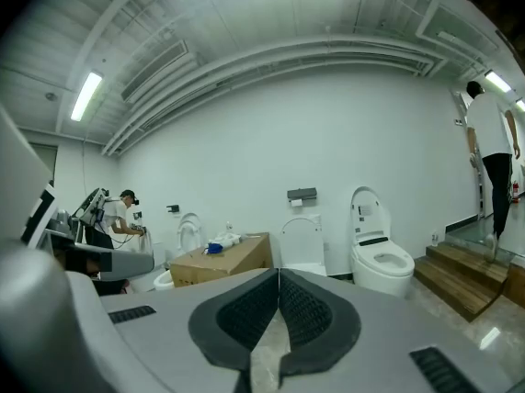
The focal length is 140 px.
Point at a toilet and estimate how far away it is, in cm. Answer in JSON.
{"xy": [302, 245], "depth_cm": 112.4}
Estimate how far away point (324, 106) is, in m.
1.323
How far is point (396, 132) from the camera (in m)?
1.194
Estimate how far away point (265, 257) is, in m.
1.259
